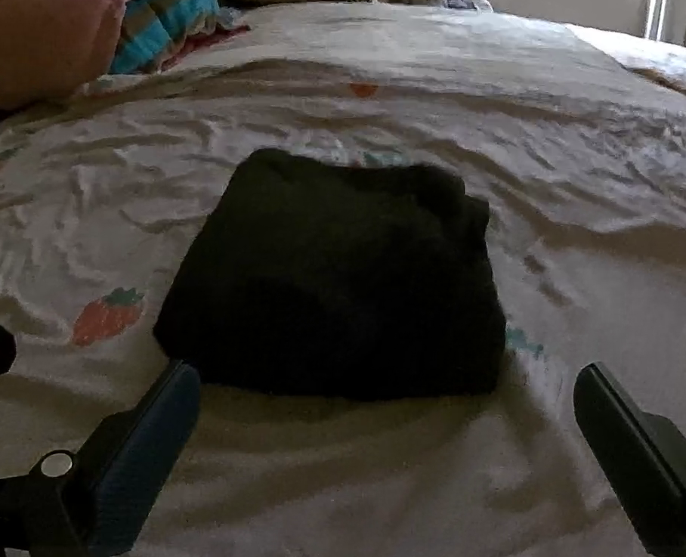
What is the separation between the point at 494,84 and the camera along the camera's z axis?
715 millimetres

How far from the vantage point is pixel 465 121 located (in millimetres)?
565

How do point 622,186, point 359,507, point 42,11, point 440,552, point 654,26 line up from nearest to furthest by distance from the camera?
point 440,552
point 359,507
point 622,186
point 42,11
point 654,26

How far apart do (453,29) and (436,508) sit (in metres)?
1.304

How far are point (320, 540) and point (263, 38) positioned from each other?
1.177 m

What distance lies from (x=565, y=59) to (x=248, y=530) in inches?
44.58

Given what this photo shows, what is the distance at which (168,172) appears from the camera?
484 mm

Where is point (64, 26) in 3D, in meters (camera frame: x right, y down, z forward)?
(-0.508, -0.424, 0.619)

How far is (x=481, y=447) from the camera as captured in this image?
221mm

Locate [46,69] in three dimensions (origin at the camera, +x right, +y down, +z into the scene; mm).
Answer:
(-537, -349, 634)

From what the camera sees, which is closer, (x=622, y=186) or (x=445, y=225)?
(x=445, y=225)

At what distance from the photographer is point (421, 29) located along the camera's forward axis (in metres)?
1.149

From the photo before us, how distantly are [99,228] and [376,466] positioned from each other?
0.356 metres

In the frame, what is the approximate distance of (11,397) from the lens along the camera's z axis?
242 millimetres

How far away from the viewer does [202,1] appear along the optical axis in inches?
35.69

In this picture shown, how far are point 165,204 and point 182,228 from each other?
5.7 cm

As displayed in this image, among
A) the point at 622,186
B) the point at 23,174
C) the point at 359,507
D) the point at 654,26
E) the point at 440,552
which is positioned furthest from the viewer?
the point at 654,26

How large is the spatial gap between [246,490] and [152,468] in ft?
0.445

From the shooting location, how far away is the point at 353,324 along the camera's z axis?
244 mm

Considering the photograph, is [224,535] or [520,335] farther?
[520,335]

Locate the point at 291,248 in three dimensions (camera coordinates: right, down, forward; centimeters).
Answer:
(-3.2, -1.8, 28.4)

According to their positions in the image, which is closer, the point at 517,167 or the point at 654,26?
the point at 517,167

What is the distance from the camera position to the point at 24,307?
0.316m
